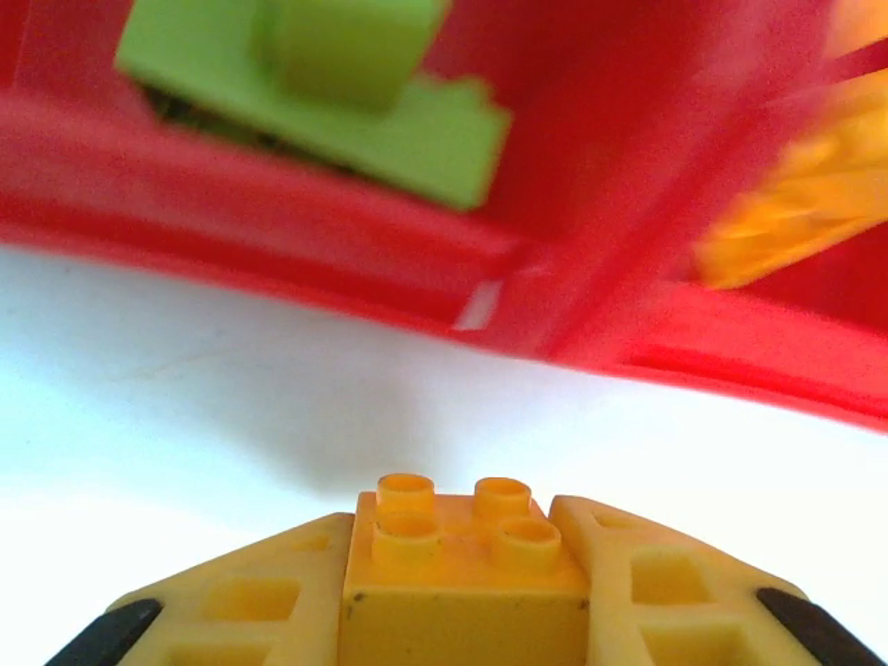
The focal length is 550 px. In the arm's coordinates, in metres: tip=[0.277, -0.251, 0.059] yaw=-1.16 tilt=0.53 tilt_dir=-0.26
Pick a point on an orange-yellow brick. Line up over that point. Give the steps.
Orange-yellow brick: at (465, 590)
Going straight down, the gripper lands at: (392, 467)
Offset right in the image ≈ -0.010 m (measured parallel to the ground, though from here the point appears right of the landing spot)
Offset up in the image ≈ 0.008 m (measured parallel to the ground, though from here the point appears below the landing spot)
Image right, in the arm's axes = (cos(yaw), sin(yaw)) = (cos(-1.16), sin(-1.16)) = (0.399, -0.917)
Image up, in the arm's axes = (-sin(yaw), cos(yaw)) = (0.917, 0.399)
Move = offset right × image right + offset up × image up = -0.010 × (0.399, -0.917) + 0.008 × (0.917, 0.399) = (0.003, 0.012) m
New position = tip + move = (0.277, -0.251) + (0.003, 0.012) = (0.280, -0.239) m
Distance to move = √(0.003² + 0.012²) = 0.012 m
Lined up to begin with (within 0.02 m)? 0.012 < 0.02, so yes
